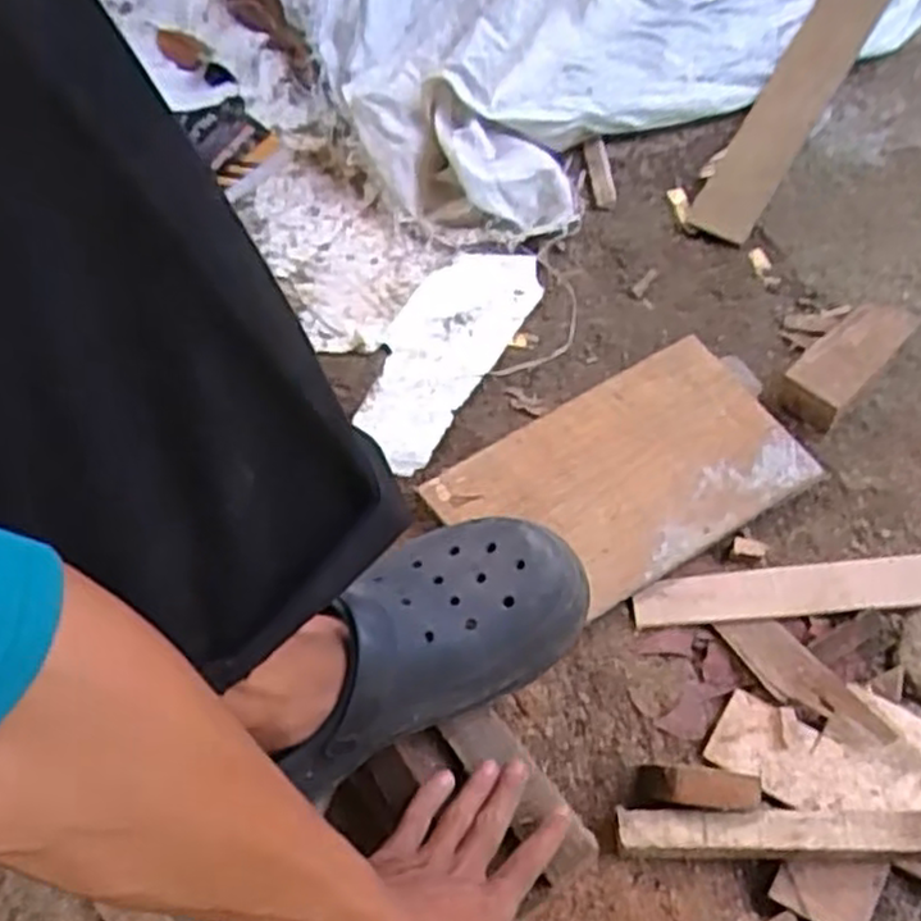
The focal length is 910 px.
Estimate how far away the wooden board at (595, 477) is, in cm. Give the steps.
Opposite edges: (441, 520), (712, 353)
Physical size ≈ 25.2 cm
Size in the image = √((712 - 441)² + (520 - 353)²) = 318 px
Distance = focal length × physical size / size in the image = 910 × 25.2 / 318 = 72.1 cm
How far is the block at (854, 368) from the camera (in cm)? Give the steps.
Opposite edges: (896, 307), (793, 417)
Physical size ≈ 12.3 cm
Size in the image = √((896 - 793)² + (417 - 307)²) = 151 px
Distance = focal length × physical size / size in the image = 910 × 12.3 / 151 = 74.1 cm
